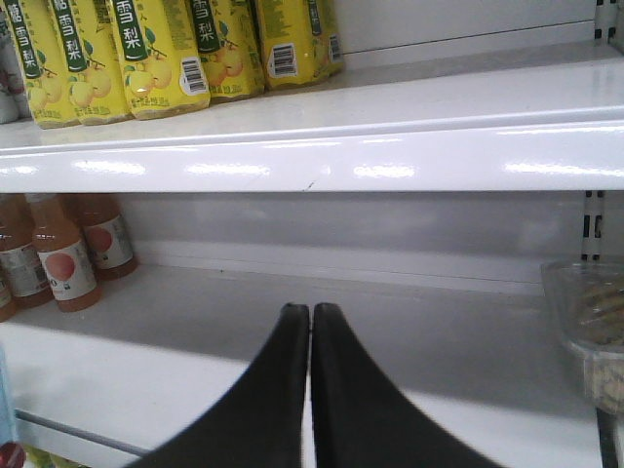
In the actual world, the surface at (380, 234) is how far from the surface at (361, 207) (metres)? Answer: Approximately 0.047 m
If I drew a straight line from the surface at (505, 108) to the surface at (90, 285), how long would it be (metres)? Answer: Approximately 0.696 m
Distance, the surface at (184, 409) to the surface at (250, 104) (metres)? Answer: Approximately 0.331 m
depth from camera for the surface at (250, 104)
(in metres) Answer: Approximately 0.416 m
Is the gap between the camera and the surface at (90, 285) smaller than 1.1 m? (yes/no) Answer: Yes
